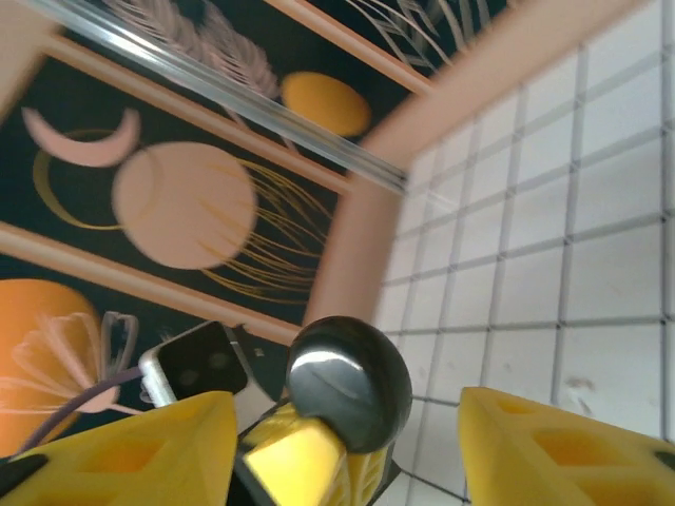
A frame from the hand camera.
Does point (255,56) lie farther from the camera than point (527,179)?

yes

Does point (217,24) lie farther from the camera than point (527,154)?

yes

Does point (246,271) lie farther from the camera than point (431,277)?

yes

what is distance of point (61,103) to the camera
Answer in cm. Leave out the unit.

72.5

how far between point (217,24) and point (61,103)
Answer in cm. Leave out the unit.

30.8

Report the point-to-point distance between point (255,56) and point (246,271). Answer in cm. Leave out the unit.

40.1

